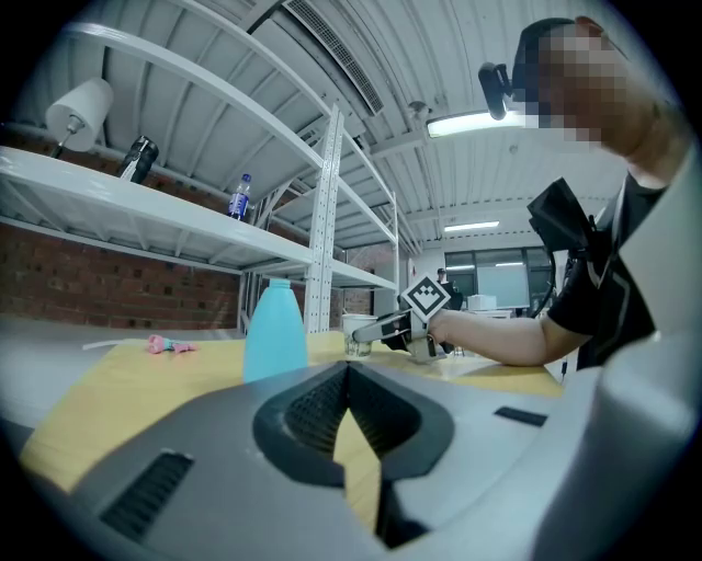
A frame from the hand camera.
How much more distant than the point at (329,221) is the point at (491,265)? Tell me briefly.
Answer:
Just about 3.39 m.
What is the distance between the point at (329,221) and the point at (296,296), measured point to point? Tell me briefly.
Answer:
Approximately 0.83 m.
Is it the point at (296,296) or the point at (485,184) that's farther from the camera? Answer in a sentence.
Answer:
The point at (485,184) lies farther out.
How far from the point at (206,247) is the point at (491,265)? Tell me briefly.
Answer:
Around 5.91 m.
